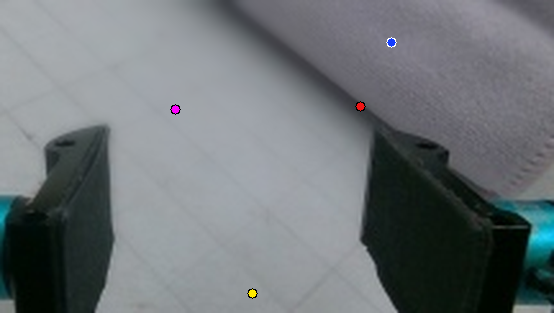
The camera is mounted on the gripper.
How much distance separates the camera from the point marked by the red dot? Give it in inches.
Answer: approximately 8.3 inches
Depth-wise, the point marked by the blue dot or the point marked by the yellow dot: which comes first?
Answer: the point marked by the yellow dot
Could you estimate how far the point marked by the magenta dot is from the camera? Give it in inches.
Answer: approximately 7.0 inches
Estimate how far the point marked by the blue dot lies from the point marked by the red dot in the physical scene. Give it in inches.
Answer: approximately 1.1 inches
